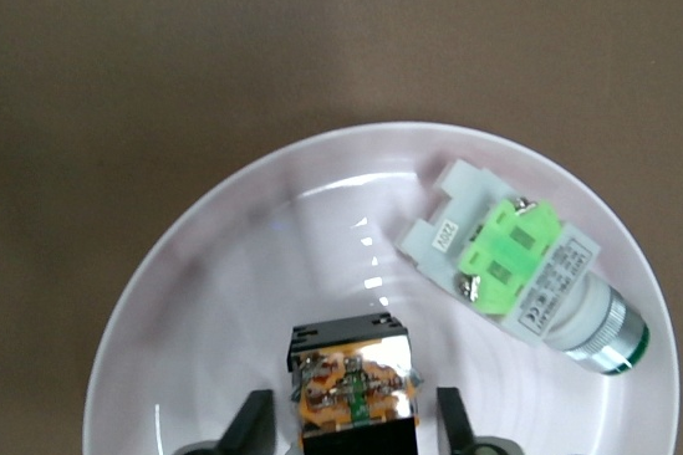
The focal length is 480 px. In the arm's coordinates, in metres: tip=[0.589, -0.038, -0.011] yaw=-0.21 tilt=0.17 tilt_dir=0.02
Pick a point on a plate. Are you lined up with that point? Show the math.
Plate: pixel (286, 246)
Spot straight below the gripper: (353, 410)
Error right in the picture ≈ -0.020 m
Error up in the picture ≈ 0.057 m
Picture right, in the arm's axes = (cos(yaw), sin(yaw)) = (cos(-0.21), sin(-0.21)) = (0.978, -0.208)
Picture up, in the arm's axes = (-sin(yaw), cos(yaw)) = (0.208, 0.978)
Move = error right · picture right + error up · picture up = -0.020 · (0.978, -0.208) + 0.057 · (0.208, 0.978) = (-0.008, 0.060) m
Target = tip + move = (0.589, -0.038) + (-0.008, 0.060) = (0.581, 0.022) m
Distance to move = √((-0.008)² + 0.060²) = 0.061 m
Lined up (within 0.02 m)? 0.061 ≥ 0.02, so no
